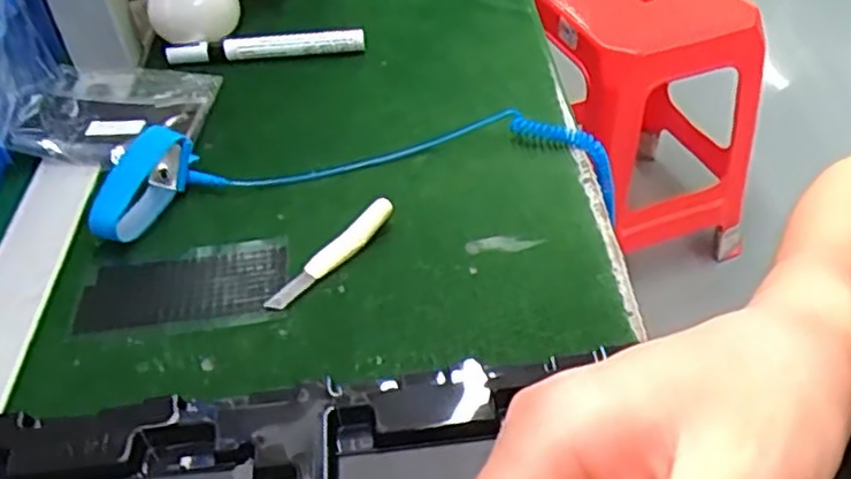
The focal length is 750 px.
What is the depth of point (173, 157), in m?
0.418
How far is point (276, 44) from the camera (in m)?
0.540
